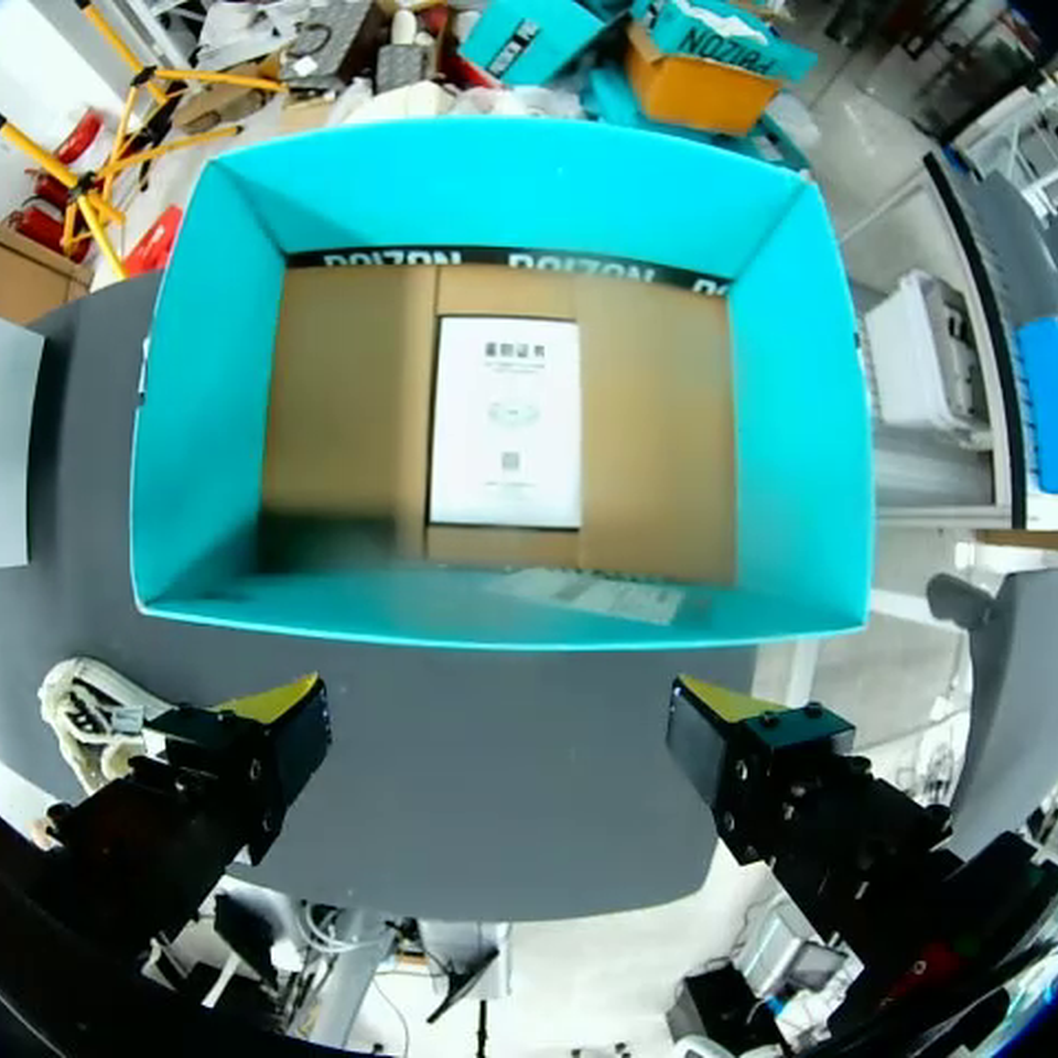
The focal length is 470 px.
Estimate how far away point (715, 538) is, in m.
0.34
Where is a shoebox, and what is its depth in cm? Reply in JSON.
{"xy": [364, 463], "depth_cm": 34.4}
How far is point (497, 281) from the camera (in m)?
0.34
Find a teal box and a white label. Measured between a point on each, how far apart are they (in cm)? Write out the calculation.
Teal box: at (276, 203), depth ≈ 24.8 cm
White label: at (508, 428), depth ≈ 34.7 cm
Difference in the image plane ≈ 23.0 cm
Depth difference = 34.7 − 24.8 = 9.9 cm
Straight-line distance = √(difference in the image plane² + depth difference²) = √(23.0² + 9.9²) = 25.0 cm
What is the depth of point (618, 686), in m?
0.35
